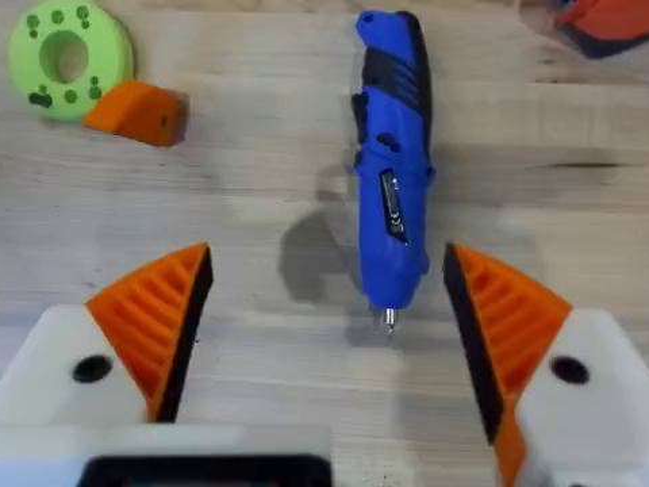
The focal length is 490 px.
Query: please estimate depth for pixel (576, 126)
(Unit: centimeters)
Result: 35.7 cm
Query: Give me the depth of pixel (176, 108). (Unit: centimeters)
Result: 36.5 cm
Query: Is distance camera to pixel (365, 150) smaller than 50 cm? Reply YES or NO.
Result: YES
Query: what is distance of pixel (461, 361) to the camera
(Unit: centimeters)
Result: 38.1 cm
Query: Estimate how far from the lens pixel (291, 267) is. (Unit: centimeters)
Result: 38.1 cm
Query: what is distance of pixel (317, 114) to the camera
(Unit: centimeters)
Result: 36.8 cm
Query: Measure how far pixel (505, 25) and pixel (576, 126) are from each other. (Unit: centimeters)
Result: 9.0 cm
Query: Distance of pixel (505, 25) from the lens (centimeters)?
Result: 35.3 cm
